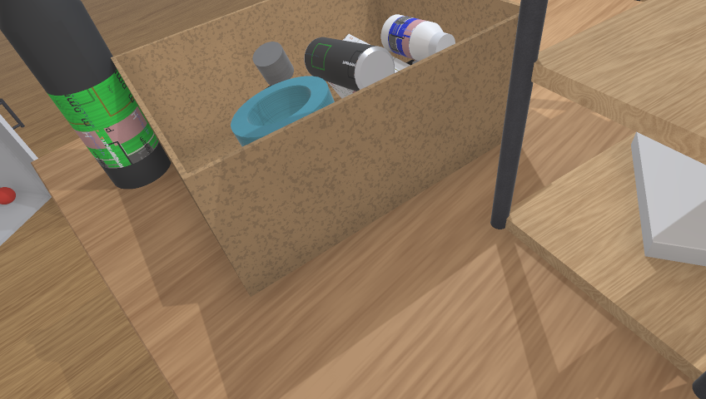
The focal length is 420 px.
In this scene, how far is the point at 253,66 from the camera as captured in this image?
626mm

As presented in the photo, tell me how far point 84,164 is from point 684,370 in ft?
2.589

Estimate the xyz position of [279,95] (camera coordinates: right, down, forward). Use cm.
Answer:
(-8.6, -12.2, 49.3)

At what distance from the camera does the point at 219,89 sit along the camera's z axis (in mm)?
615

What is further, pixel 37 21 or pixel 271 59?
pixel 271 59

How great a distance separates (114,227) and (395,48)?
1.413ft

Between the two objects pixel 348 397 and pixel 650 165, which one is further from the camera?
pixel 650 165

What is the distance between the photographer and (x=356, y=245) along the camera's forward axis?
0.477 m

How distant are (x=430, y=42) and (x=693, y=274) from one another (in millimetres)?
346

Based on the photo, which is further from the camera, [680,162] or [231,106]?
[231,106]

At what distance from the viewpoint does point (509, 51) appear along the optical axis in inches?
18.51

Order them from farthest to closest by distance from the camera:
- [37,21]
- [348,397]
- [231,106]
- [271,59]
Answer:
[231,106] > [271,59] > [37,21] > [348,397]

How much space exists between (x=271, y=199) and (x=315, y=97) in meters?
0.123

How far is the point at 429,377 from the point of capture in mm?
364

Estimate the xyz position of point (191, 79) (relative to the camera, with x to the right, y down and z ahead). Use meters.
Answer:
(-0.223, -0.166, 0.585)

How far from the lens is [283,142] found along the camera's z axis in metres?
0.363

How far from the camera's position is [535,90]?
25.23 inches

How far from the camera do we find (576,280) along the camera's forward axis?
1.317 feet

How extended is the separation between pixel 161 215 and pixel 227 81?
214 millimetres

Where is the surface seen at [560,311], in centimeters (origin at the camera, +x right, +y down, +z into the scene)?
(19.1, 10.3, 39.0)

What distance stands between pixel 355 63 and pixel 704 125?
30.4 cm

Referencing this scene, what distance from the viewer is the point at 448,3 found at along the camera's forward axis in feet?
1.807

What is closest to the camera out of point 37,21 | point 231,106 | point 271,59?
point 37,21
